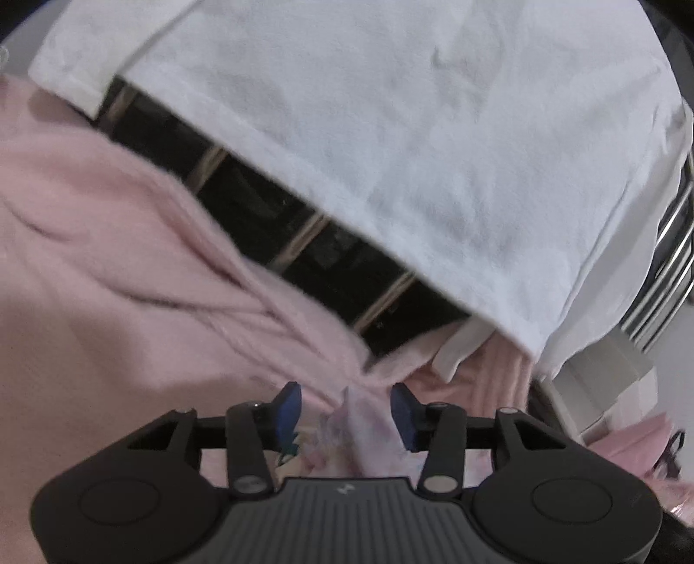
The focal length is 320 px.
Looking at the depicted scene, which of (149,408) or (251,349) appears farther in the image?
(251,349)

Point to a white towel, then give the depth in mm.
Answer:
(412, 130), 246 mm

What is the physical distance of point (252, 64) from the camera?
0.627ft

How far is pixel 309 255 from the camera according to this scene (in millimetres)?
359

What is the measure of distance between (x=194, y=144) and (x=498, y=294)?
1.098ft

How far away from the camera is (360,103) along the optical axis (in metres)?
0.23

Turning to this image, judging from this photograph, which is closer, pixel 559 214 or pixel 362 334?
pixel 559 214

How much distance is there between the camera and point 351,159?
25.2 centimetres

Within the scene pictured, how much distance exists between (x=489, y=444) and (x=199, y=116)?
28.2 centimetres

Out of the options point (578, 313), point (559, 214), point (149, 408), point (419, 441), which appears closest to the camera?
point (419, 441)

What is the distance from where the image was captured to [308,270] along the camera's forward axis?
369 mm

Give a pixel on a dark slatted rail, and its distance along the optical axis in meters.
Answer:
(329, 260), 0.371 meters

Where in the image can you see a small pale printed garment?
(347, 427)

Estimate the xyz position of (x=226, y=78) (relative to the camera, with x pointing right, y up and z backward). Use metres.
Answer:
(-0.095, 0.188, -0.193)

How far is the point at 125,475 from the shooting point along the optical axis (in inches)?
2.07

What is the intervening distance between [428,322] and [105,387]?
36.7cm

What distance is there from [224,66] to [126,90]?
90mm

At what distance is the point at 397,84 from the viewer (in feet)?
0.73

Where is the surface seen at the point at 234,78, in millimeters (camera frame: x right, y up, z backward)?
(-89, 188, -194)

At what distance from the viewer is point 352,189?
0.26m

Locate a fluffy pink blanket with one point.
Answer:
[108, 269]
